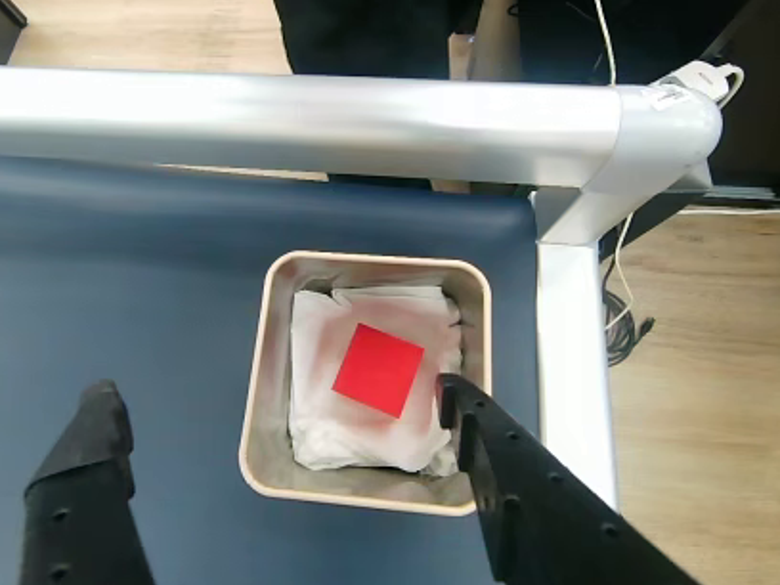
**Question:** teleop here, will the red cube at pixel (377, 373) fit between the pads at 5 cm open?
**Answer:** yes

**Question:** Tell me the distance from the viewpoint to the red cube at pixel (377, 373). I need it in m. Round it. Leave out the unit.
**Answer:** 0.18

